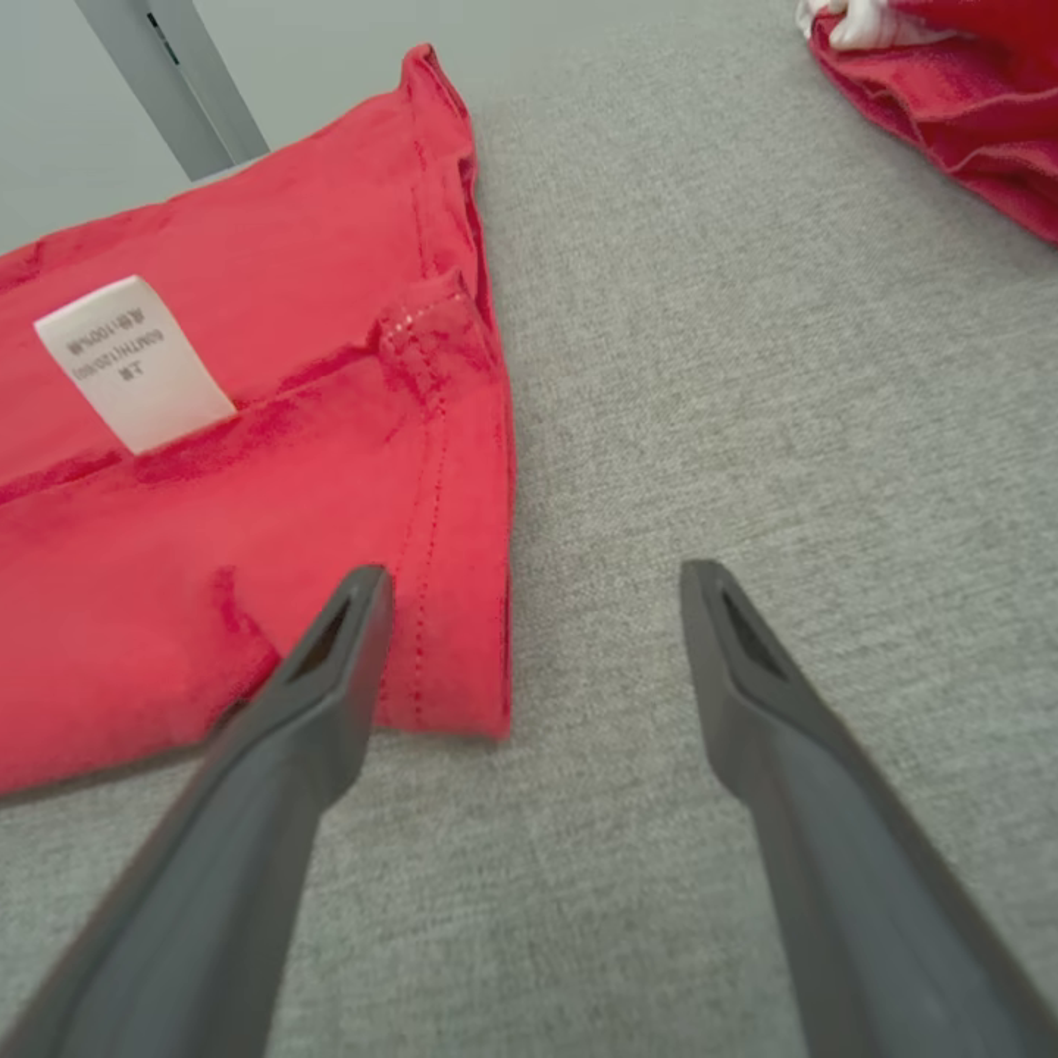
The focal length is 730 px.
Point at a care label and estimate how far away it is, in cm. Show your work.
Pixel: (115, 340)
Edges: (84, 295), (180, 436)
Apparent size = √((180 − 84)² + (436 − 295)²) = 171 px
Actual size ≈ 3.4 cm
Distance from the camera = focal length × actual size / apparent size = 730 × 3.4 / 171 = 14.5 cm
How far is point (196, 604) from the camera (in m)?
0.142
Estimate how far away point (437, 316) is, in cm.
14.4
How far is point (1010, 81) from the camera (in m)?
0.165
